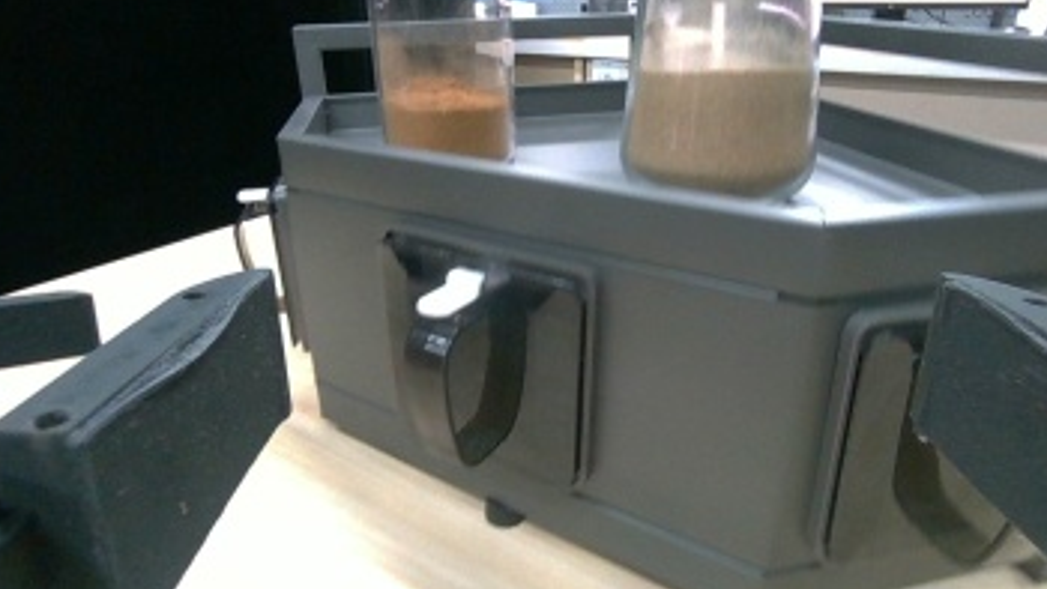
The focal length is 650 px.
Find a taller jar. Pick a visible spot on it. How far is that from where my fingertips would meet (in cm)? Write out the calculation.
Where the fingertips would meet: pixel (588, 295), depth ≈ 11.2 cm
Taller jar: pixel (728, 34), depth ≈ 20.0 cm
Ahead = object depth - fingertip depth = 20.0 - 11.2 = 8.8 cm
Right of the fingertips ≈ 5.0 cm
Down from the fingertips ≈ -7.4 cm
Straight-line distance = sqrt(ahead^2 + right^2 + down^2) = sqrt(8.8^2 + 5.0^2 + (-7.4)^2) = 12.5 cm
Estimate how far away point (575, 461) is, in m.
0.21
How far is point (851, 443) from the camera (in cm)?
16.6
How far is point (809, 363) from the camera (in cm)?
16.1
